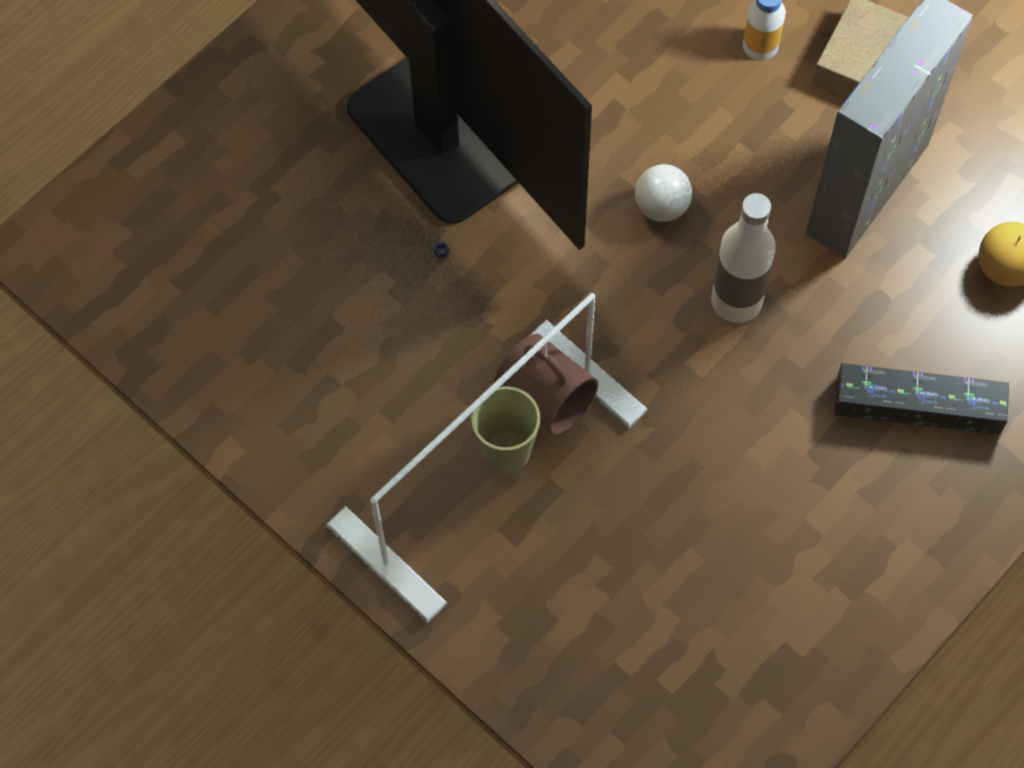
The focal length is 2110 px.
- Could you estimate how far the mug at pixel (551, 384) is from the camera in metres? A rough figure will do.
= 2.3
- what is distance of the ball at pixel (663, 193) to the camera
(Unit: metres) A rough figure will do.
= 2.4
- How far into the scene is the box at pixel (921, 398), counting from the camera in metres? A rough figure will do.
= 2.4
